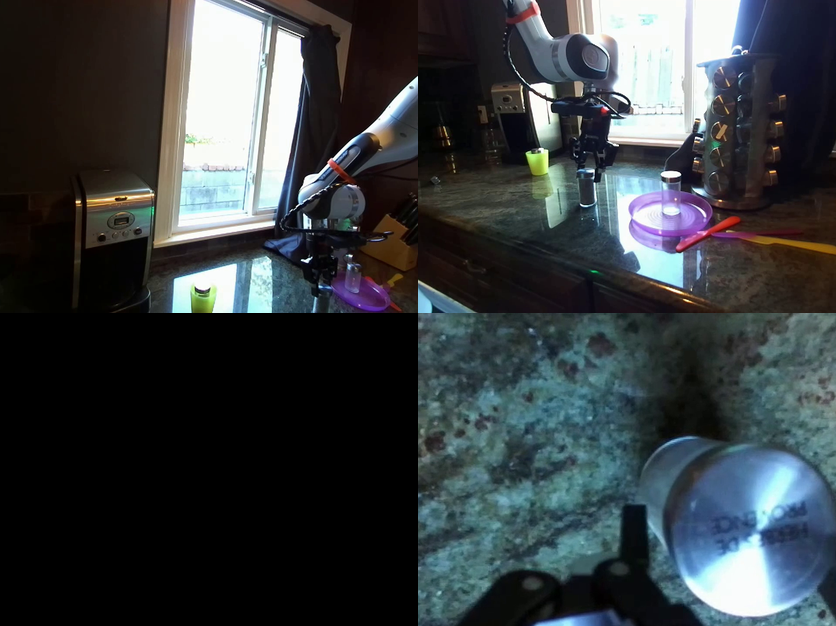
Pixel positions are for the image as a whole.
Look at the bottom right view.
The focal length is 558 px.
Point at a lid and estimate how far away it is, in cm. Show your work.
Location: (750, 533)
Edges: (676, 566), (830, 488)
Size in the image = √((830 − 676)² + (566 − 488)²) = 173 px
Actual size ≈ 4.3 cm
Distance = focal length × actual size ÷ size in the image = 558 × 4.3 ÷ 173 = 13.9 cm
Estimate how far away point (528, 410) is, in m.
0.220
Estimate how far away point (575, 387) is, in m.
0.220
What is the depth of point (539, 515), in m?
0.224
